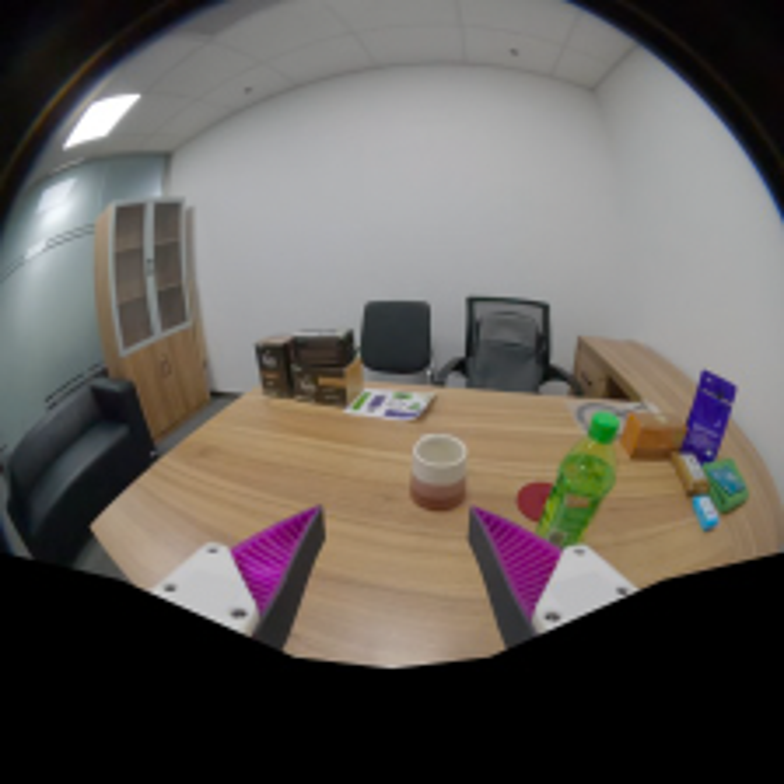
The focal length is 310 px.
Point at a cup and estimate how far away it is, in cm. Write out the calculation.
Pixel: (435, 470)
Edge pixels: (415, 470), (464, 474)
Size in the image = √((464 - 415)² + (474 - 470)²) = 49 px
True size ≈ 6.5 cm
Depth = focal length × true size / size in the image = 310 × 6.5 / 49 = 41.1 cm
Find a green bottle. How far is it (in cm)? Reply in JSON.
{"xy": [586, 474], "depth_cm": 22.8}
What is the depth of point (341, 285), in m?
1.77
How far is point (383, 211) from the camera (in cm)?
152.8
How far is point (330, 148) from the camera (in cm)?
140.4
